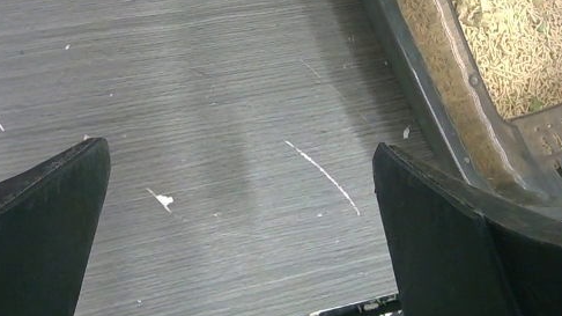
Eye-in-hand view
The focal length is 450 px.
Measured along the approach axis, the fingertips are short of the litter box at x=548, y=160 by 67 mm.
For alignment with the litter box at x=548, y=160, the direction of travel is right.
